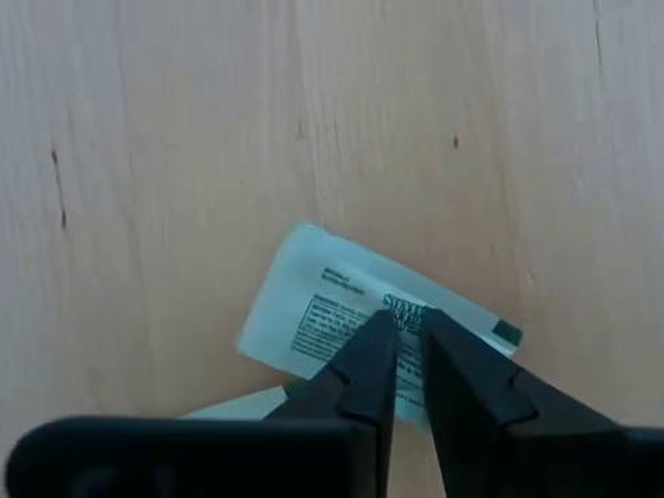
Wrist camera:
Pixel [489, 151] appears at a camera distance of 101 mm.
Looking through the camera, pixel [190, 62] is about 107 mm away.
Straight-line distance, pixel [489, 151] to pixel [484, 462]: 67 mm.
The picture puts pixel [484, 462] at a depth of 63 mm.
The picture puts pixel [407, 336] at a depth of 102 mm.
